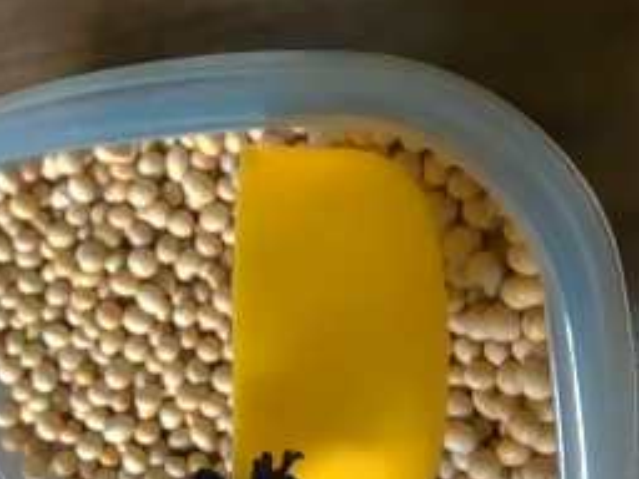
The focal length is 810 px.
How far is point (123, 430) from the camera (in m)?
0.202
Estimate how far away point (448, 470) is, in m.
0.168
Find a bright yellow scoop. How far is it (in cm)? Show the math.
Location: (338, 250)
Endpoints: (233, 341), (440, 341)
Apparent size = 440 - 233 = 207 px
Physical size ≈ 3.1 cm
Depth = focal length · physical size / apparent size = 810 · 3.1 / 207 = 12.1 cm
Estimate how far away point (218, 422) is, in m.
0.194
